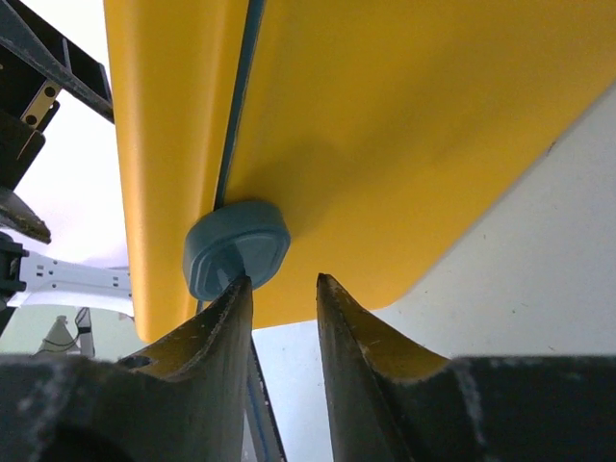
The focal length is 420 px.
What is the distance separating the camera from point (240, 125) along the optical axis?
0.338 ft

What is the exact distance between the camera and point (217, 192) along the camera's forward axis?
0.403 feet

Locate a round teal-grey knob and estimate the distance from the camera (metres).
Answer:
(236, 248), 0.127 metres

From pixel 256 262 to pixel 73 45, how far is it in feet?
0.625

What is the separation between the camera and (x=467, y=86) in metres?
0.118

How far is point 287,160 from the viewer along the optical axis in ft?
0.393

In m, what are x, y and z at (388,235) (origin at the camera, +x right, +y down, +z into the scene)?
(0.034, 0.002, 0.178)

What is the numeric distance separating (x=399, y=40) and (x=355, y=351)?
71 mm

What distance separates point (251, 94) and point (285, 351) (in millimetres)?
413

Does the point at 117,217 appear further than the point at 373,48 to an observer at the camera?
Yes

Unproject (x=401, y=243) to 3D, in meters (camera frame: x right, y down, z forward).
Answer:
(0.042, 0.005, 0.189)

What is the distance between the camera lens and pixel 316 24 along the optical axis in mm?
88

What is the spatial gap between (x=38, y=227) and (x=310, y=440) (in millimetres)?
336

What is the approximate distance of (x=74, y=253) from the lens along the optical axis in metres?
0.966

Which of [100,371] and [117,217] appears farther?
[117,217]

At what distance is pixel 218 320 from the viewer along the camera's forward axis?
0.313 feet

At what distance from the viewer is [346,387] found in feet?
0.271

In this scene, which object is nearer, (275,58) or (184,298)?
(275,58)
